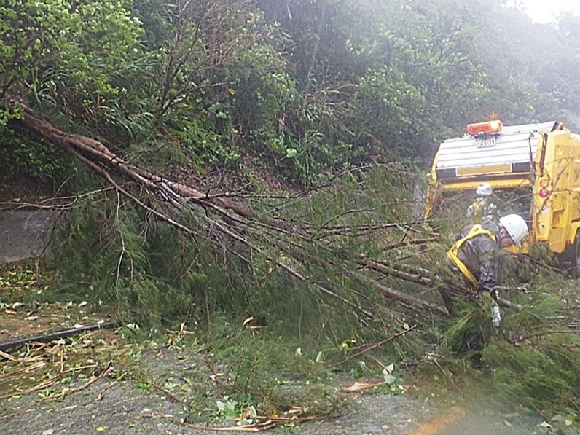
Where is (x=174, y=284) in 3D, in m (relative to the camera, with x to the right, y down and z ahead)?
(-1.04, 0.60, 5.51)

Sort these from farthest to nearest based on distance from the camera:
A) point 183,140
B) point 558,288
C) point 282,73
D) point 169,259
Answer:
point 282,73 → point 183,140 → point 169,259 → point 558,288

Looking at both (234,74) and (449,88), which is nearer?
(234,74)

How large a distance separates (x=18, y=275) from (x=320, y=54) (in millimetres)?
8397

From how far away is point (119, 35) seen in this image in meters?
7.04

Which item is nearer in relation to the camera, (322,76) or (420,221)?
(420,221)

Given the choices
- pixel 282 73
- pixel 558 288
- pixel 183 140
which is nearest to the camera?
pixel 558 288

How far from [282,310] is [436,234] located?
53.1 inches

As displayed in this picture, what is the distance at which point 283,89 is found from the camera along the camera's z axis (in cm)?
1061

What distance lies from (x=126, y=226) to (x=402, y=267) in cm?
260

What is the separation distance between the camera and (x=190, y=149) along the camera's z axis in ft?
28.2

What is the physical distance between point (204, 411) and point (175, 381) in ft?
1.92

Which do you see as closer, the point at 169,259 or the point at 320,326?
the point at 320,326

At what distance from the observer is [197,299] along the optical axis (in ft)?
17.6

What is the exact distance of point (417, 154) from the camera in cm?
1313

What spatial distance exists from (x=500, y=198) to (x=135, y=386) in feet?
12.7

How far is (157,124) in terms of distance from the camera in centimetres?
790

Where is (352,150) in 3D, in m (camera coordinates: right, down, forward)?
(1.26, -1.35, 12.36)

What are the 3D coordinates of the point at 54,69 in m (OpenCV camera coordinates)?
(-2.68, -1.68, 6.92)

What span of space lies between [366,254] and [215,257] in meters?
1.38

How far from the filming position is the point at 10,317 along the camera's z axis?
5.48 metres

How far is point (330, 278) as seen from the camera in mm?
4781

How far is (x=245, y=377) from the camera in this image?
383cm
